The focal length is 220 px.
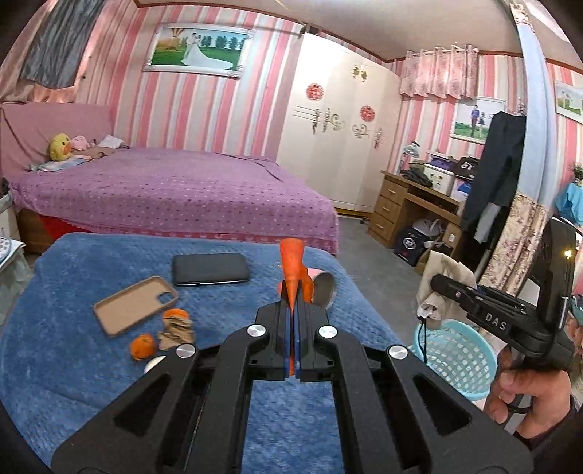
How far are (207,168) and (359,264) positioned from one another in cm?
135.4

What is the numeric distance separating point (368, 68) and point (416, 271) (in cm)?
244.6

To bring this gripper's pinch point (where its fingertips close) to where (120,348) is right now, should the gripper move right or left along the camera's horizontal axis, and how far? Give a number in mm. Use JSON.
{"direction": "left", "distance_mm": 236}

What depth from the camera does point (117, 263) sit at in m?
0.348

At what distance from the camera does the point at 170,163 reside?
1431mm

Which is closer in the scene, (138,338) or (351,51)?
(138,338)

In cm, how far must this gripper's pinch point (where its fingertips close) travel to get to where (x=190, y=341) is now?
21.3

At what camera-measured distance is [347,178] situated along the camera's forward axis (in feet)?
8.928

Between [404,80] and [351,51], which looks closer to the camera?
[351,51]

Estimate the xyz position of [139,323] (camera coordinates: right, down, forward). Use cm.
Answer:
(-22.9, 13.8, 26.2)

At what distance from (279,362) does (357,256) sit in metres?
1.898

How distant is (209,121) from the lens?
245.1 centimetres

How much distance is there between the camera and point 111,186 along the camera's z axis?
2.686ft

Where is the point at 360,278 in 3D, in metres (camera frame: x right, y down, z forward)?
(0.497, 0.326, 1.548)

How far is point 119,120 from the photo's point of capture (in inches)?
78.24

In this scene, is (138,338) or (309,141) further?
(309,141)

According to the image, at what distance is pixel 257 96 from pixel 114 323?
2.941m

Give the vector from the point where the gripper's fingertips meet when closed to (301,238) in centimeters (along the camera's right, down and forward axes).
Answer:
(5.6, -0.3, 106.2)

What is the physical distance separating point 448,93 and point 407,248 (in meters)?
1.857

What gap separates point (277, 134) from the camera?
240.5 cm

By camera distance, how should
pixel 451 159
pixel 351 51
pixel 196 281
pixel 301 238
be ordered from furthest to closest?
1. pixel 351 51
2. pixel 451 159
3. pixel 301 238
4. pixel 196 281

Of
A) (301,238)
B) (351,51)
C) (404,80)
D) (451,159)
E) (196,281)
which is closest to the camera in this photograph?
(196,281)

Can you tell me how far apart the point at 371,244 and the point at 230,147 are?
2.062 m

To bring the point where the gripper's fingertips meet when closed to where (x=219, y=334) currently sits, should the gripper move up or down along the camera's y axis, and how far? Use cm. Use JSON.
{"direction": "down", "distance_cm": 11.7}

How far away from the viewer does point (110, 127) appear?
1956 mm

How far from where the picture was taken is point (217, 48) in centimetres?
201.1

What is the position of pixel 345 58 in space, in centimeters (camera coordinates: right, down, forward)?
(65.1, -207.7, 203.9)
